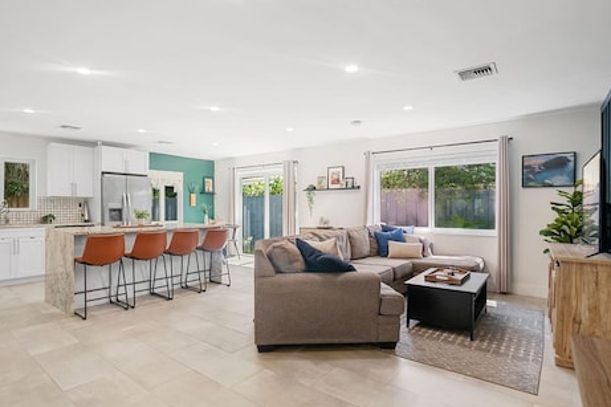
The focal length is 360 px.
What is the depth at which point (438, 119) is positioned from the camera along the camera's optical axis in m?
5.57

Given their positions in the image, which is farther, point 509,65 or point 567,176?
point 567,176

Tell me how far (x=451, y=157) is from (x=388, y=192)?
1190 mm

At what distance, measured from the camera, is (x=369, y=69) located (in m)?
3.52

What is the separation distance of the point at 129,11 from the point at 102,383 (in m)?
2.61

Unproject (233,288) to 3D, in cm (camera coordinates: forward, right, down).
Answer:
(540, -113, 131)

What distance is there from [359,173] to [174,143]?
3.70 m

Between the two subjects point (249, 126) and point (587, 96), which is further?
point (249, 126)

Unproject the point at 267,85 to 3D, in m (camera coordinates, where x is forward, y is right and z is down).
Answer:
(3.83, -0.43, -1.25)

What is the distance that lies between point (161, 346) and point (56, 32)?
2.70 meters

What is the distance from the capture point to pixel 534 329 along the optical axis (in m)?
3.96

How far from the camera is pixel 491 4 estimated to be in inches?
98.9

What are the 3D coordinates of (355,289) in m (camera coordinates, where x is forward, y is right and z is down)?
(3.21, 0.42, 0.76)

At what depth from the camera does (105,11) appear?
90.3 inches

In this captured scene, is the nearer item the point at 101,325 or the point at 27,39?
the point at 27,39

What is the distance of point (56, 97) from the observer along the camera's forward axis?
3.91 metres

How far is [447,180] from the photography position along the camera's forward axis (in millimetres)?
6282

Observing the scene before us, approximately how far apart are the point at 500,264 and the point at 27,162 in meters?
7.91

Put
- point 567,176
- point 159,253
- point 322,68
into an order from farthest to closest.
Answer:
1. point 567,176
2. point 159,253
3. point 322,68

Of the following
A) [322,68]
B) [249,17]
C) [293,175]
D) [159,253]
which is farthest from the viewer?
[293,175]

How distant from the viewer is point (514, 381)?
2781 millimetres

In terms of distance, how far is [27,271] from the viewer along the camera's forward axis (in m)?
5.35

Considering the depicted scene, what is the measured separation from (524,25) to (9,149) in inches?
282
